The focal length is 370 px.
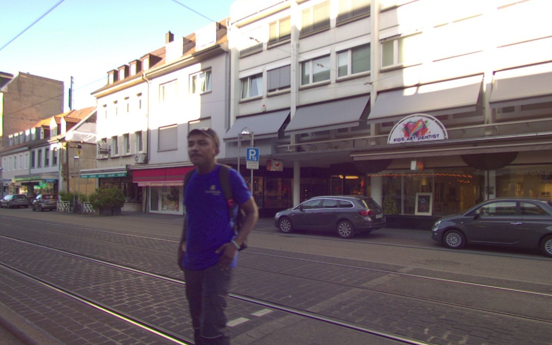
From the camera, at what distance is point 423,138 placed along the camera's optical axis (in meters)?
14.5

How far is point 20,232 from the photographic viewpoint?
1349 cm

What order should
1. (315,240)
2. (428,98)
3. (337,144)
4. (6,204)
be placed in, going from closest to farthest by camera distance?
(315,240), (428,98), (337,144), (6,204)

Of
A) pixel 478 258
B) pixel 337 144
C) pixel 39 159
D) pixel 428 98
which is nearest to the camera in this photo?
pixel 478 258

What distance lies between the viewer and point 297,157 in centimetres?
1784

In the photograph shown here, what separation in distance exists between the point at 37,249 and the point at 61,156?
34296 millimetres

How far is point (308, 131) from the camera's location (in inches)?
708

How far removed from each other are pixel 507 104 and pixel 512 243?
17.4 ft

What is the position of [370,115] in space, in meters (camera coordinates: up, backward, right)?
(2.63, -17.88, 4.47)

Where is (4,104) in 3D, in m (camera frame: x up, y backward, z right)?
(9.82, -52.49, -40.48)

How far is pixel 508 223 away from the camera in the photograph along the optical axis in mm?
10199

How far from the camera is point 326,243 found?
12.4 metres

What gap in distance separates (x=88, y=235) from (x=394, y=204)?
12.7m

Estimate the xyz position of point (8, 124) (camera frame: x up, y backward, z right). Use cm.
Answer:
(699, -5280, -4017)

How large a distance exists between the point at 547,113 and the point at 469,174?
1224 cm

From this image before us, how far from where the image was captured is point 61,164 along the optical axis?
126ft

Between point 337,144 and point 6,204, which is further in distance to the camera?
point 6,204

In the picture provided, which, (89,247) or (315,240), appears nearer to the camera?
(89,247)

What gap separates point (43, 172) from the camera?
4152 centimetres

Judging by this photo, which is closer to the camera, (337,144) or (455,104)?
(455,104)

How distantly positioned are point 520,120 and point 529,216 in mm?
5056

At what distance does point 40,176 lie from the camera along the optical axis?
42.0 meters

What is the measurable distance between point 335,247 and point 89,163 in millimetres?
37479
